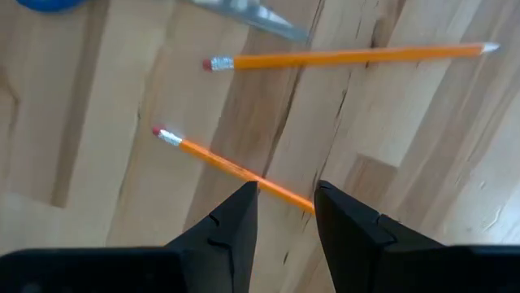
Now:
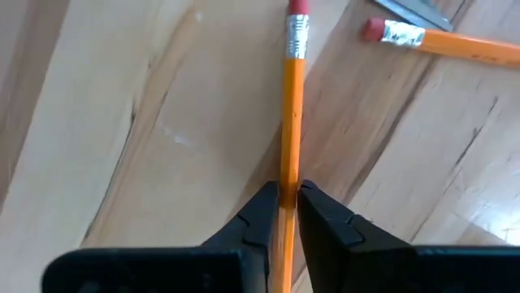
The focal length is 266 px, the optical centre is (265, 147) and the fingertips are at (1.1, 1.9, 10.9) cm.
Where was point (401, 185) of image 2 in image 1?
[306, 133]
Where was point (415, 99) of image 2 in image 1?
[301, 78]
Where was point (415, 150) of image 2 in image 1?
[309, 110]
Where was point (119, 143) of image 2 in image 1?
[132, 130]
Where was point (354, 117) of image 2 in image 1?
[266, 94]
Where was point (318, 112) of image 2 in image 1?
[241, 102]
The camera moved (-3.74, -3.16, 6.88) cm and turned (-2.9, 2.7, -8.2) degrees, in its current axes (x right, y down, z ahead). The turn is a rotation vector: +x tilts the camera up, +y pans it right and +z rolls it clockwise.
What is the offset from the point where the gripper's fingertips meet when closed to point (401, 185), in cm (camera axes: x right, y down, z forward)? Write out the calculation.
Match in image 1: (306, 133)
Lens distortion: small
Corrected for the turn = (306, 133) rotated by (2.9, -2.7, 8.2) degrees = (296, 125)
Shift in x = 296 - 401 = -105 px
Pixels from centre = 296 - 265 = 31 px
Depth = (focal length · move right - pixels from centre · move ahead) / shift = (266 · (-3.74) - 31 · 6.88) / (-105) = (-994.84 - 213.28) / (-105) = -1208.12 / (-105) = 11.5 cm
Right of the camera = (x - centre x) · depth / focal length = (401 - 265) · 11.5 / 266 = 5.9 cm
Down from the camera = (y - centre y) · depth / focal length = (185 - 147) · 11.5 / 266 = 1.6 cm
Offset = (right, down, depth) - fingertips = (5.9, 1.6, 11.5) - (1.1, 1.9, 10.9) = (4.8, -0.3, 0.6) cm
Would closing now pinch that exact spot? maybe
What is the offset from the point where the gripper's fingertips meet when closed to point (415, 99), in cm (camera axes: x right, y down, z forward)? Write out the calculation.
Match in image 1: (301, 78)
Lens distortion: small
Corrected for the turn = (301, 78) rotated by (2.9, -2.7, 8.2) degrees = (299, 69)
Shift in x = 299 - 415 = -116 px
Pixels from centre = 299 - 265 = 34 px
Depth = (focal length · move right - pixels from centre · move ahead) / shift = (266 · (-3.74) - 34 · 6.88) / (-116) = (-994.84 - 233.92) / (-116) = -1228.76 / (-116) = 10.6 cm
Right of the camera = (x - centre x) · depth / focal length = (415 - 265) · 10.6 / 266 = 6.0 cm
Down from the camera = (y - centre y) · depth / focal length = (99 - 147) · 10.6 / 266 = -1.9 cm
Offset = (right, down, depth) - fingertips = (6.0, -1.9, 10.6) - (1.1, 1.9, 10.9) = (4.9, -3.8, -0.3) cm
Would closing now pinch that exact spot? no
